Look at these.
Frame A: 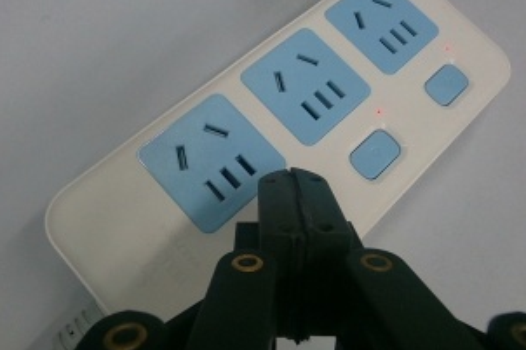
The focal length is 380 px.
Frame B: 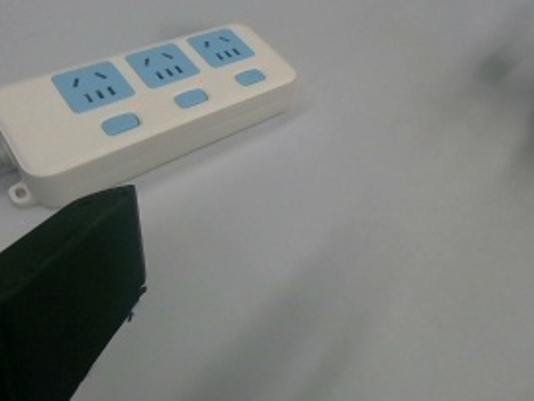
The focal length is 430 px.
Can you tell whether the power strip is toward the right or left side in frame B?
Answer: Left
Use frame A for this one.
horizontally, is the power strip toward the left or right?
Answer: Right
